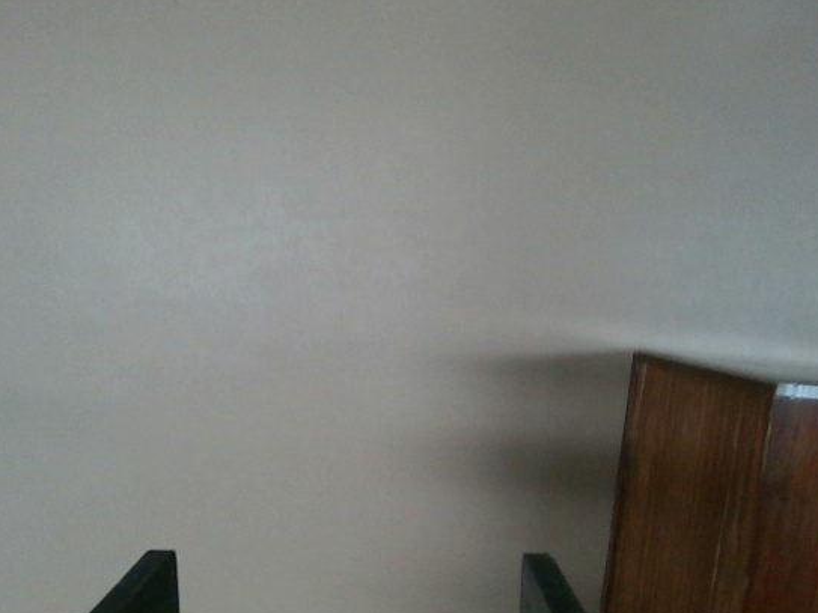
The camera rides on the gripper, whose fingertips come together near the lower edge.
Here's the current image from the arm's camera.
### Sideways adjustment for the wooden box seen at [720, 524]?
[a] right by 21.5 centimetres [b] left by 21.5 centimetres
a

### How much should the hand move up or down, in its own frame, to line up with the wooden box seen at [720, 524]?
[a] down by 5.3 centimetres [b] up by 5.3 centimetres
a

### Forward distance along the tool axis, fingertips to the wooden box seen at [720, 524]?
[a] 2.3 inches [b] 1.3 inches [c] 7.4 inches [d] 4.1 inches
c

